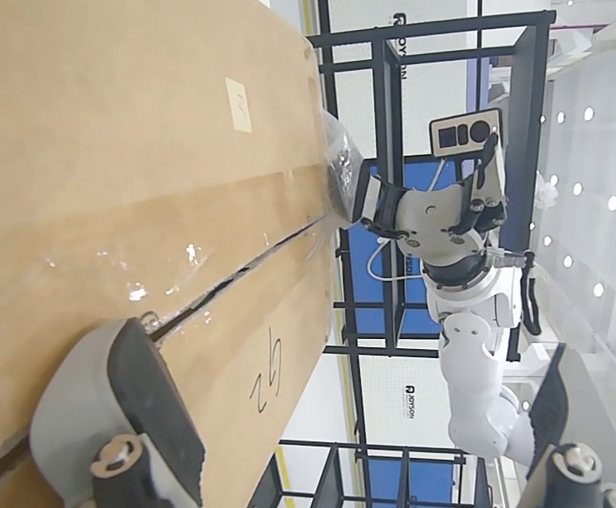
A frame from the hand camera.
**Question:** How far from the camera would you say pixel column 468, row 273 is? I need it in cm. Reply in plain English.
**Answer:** The estimated depth of pixel column 468, row 273 from the camera is 35.7 cm.

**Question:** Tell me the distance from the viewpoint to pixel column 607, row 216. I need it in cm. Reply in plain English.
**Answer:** The estimated depth of pixel column 607, row 216 from the camera is 463.8 cm.

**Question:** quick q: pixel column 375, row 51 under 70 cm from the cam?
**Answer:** no

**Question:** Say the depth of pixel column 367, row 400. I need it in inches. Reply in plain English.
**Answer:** Pixel column 367, row 400 appears at a camera distance of 138.5 in.

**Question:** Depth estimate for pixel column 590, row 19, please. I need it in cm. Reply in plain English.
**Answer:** The depth of pixel column 590, row 19 is 397.4 cm.

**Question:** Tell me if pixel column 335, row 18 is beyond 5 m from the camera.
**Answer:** no

